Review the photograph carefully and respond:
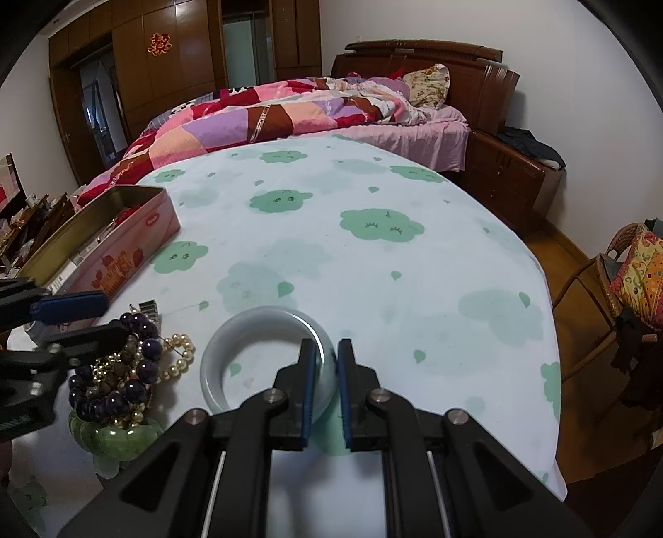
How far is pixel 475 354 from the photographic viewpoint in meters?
0.121

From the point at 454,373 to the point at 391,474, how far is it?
0.086m

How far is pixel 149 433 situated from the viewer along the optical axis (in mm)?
84

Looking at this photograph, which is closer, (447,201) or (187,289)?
(187,289)

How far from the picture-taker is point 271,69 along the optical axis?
2288 mm

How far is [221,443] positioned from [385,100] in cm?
140.5

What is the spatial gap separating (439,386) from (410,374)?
0.017 m

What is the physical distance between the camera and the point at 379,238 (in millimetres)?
197

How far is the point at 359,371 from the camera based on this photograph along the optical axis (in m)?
0.096

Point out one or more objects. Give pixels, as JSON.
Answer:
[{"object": "pale jade bangle", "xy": [211, 372]}]

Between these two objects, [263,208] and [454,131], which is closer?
[263,208]

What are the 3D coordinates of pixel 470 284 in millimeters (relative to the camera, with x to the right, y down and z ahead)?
(101, 1, 155)

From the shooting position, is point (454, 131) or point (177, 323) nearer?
point (177, 323)

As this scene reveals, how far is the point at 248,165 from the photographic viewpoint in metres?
0.314

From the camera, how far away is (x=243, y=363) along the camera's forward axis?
133 mm

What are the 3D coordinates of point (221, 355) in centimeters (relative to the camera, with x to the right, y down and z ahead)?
(-5.8, 4.2, 13.4)

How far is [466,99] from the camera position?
3.511 feet

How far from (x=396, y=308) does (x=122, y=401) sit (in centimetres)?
16.6
